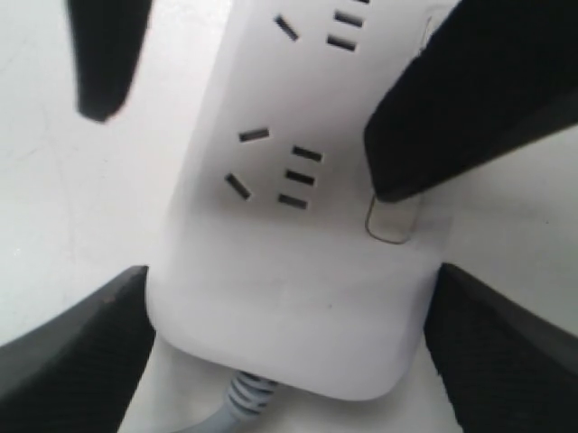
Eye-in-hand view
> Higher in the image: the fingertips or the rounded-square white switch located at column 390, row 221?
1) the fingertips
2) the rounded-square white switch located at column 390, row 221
2)
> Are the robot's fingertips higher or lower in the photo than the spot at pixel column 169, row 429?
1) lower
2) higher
2)
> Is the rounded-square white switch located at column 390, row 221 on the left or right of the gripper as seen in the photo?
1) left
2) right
2)
